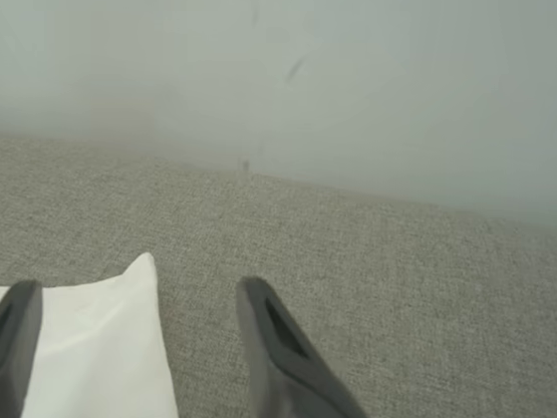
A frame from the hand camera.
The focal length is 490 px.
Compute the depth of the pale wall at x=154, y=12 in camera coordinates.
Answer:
About 0.368 m.
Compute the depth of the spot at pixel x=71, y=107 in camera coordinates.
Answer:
About 0.423 m.
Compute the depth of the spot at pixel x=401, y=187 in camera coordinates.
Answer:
About 0.408 m.
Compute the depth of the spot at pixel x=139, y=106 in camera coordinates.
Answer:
About 0.412 m.
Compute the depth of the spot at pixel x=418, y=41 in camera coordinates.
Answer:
About 0.349 m.
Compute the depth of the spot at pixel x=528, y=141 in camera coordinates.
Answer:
About 0.371 m.
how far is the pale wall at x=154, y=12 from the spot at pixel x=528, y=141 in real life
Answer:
About 0.267 m.
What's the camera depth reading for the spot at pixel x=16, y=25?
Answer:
About 0.390 m.
